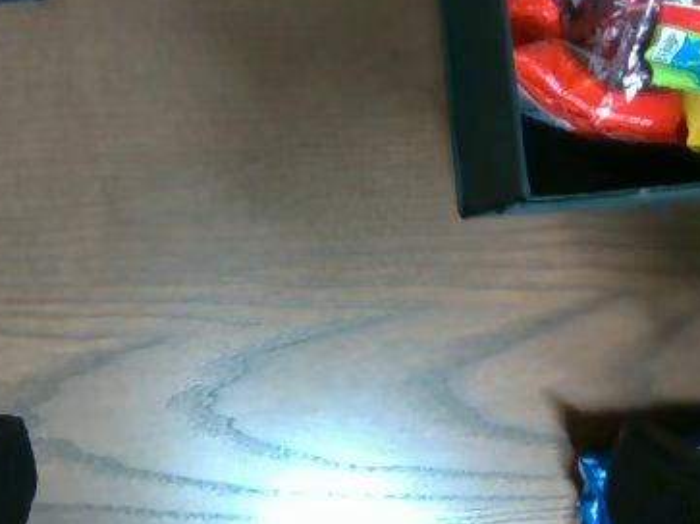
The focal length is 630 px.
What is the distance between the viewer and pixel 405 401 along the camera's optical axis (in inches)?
11.90

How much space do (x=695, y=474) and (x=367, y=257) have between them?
22.7 centimetres

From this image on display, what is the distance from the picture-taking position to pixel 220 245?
11.60 inches

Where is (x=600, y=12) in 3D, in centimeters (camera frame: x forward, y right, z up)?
(25.3, 10.1, 10.1)

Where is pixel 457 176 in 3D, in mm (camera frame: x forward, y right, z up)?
(302, 51, 41)

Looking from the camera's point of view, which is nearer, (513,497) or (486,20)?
(486,20)

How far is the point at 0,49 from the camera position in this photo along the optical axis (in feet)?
0.935

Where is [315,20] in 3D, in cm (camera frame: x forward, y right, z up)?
(29.6, -1.7, 11.7)

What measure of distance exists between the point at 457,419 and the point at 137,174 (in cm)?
19.2

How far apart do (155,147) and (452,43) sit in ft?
0.492

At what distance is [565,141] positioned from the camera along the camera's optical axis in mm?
302

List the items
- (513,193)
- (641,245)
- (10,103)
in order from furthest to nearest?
(641,245) → (10,103) → (513,193)

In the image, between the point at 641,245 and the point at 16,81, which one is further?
the point at 641,245

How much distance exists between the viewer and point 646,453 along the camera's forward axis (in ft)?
0.286

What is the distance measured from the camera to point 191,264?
0.964 feet

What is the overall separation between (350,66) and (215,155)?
7.7cm

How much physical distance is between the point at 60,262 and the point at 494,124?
0.676ft

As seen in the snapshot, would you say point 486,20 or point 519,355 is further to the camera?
point 519,355

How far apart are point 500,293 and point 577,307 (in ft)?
0.125

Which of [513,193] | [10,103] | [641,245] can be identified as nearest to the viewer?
[513,193]

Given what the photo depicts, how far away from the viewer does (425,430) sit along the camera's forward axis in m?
0.303

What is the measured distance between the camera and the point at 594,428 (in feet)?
1.015

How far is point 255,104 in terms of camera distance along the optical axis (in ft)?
0.967
